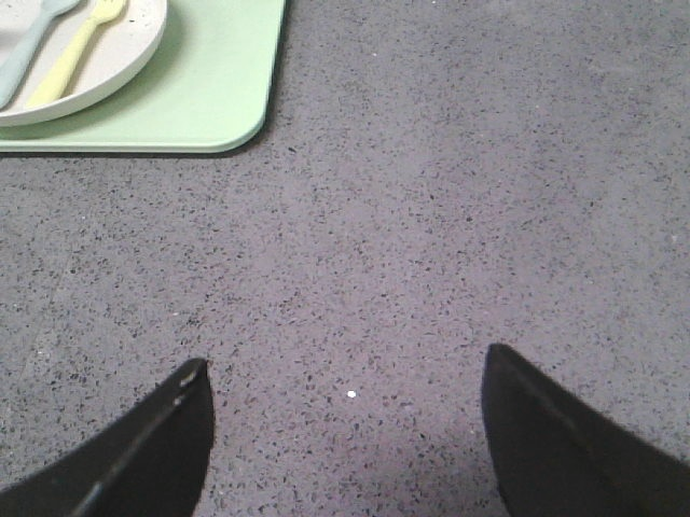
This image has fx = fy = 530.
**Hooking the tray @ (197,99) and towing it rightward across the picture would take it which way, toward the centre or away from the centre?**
Toward the centre

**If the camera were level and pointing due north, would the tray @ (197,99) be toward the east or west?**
West

